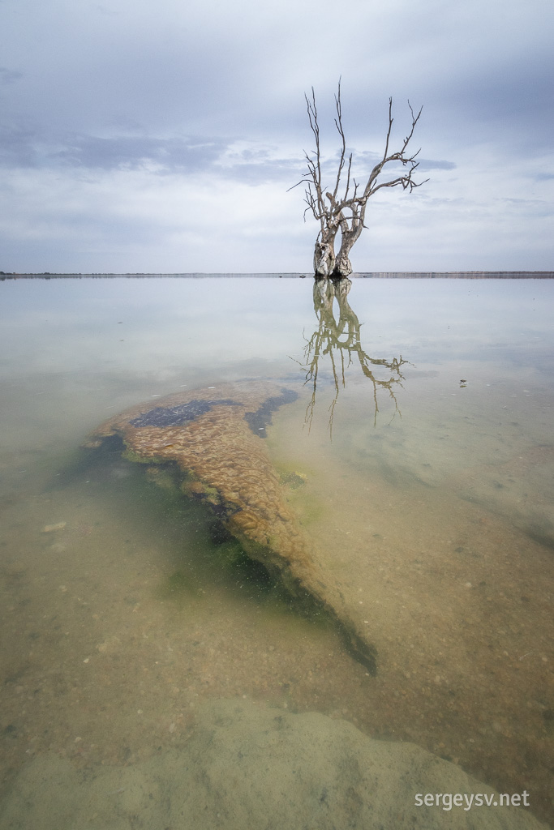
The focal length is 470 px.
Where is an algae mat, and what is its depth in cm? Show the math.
Location: (237, 481)
Endpoints: (165, 399), (374, 672)
Apparent size = √((374 - 165)² + (672 - 399)²) = 344 px
Actual size ≈ 150.0 cm
Distance = focal length · actual size / apparent size = 470 · 150.0 / 344 = 204.9 cm
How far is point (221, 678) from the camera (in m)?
1.193
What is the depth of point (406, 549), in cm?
153.6
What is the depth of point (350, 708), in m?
1.139
